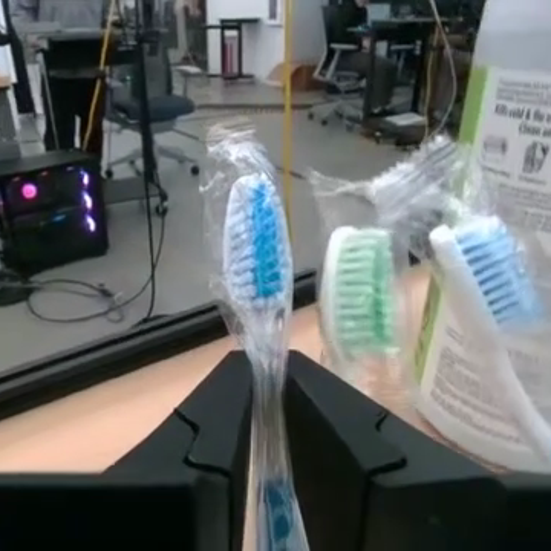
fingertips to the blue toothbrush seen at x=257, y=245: 27 millimetres.
